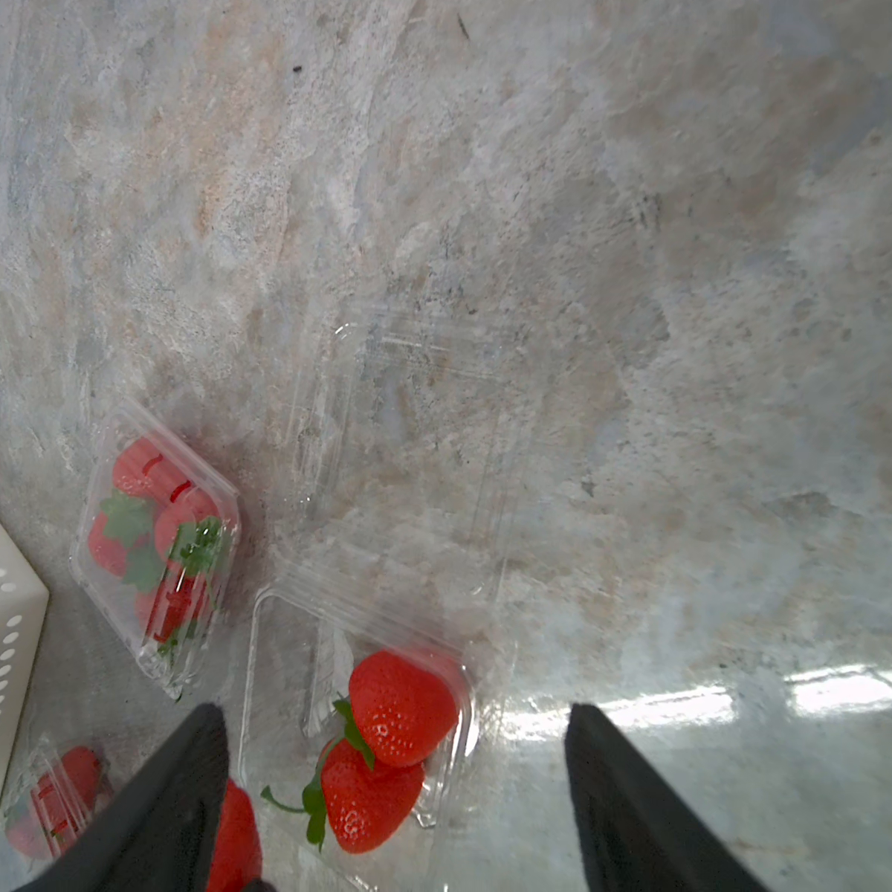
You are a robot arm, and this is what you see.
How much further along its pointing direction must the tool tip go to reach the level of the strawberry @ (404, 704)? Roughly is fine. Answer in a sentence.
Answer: Moving straight along its axis, the tool tip reaches the level of the strawberry @ (404, 704) after 62 mm.
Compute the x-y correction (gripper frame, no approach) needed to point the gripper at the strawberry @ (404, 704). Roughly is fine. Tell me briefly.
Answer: The gripper should go 1 mm left and 72 mm down.
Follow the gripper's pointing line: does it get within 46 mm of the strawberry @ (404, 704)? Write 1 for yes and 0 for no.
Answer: 0
